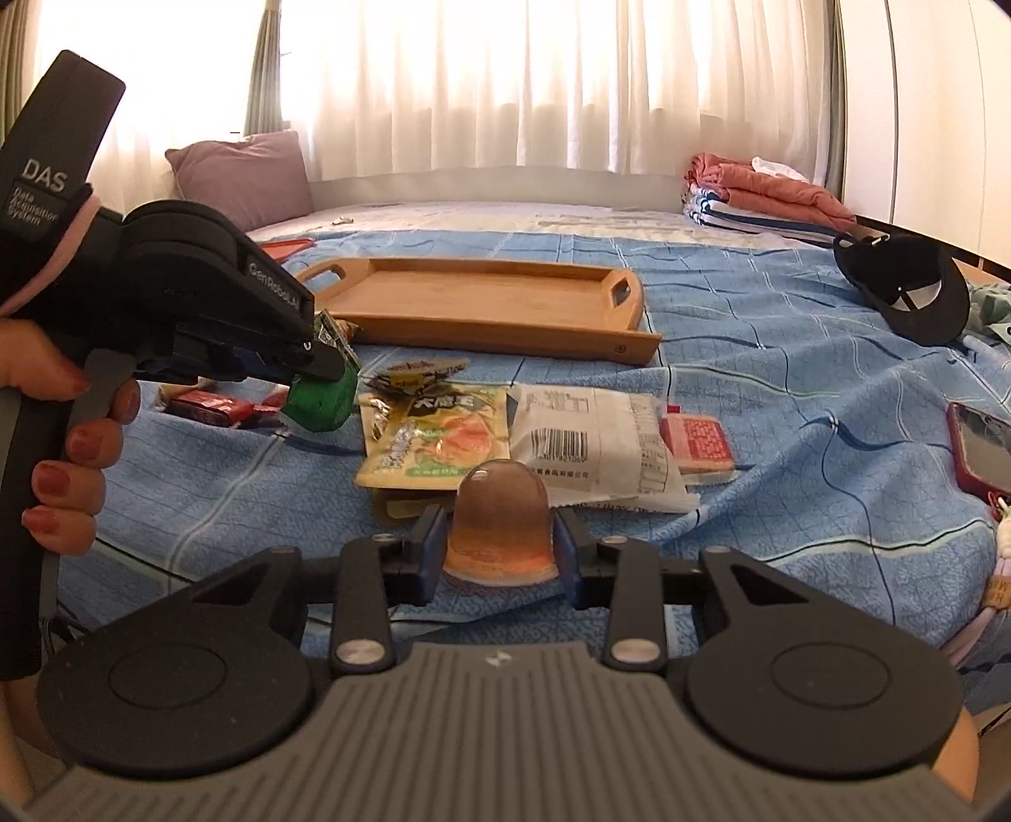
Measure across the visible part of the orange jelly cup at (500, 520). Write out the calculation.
Actual size ≈ 3.7 cm
Edges: (500, 459), (500, 587)
Size in the image = 587 − 459 = 128 px
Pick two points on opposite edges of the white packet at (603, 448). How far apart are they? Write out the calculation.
Actual size ≈ 7.3 cm
Edges: (509, 443), (669, 452)
Size in the image = √((669 − 509)² + (452 − 443)²) = 160 px
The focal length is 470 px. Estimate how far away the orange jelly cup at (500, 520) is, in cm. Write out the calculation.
Distance from the camera = focal length × actual size ÷ size in the image = 470 × 3.7 ÷ 128 = 13.6 cm
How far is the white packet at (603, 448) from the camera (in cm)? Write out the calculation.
Distance from the camera = focal length × actual size ÷ size in the image = 470 × 7.3 ÷ 160 = 21.4 cm
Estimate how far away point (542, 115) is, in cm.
152.5
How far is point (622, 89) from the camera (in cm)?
140.8
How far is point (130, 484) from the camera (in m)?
0.20
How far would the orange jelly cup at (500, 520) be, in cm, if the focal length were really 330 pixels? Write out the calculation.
Distance from the camera = focal length × actual size ÷ size in the image = 330 × 3.7 ÷ 128 = 9.5 cm
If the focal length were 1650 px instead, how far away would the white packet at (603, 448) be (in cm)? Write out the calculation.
Distance from the camera = focal length × actual size ÷ size in the image = 1650 × 7.3 ÷ 160 = 75.3 cm
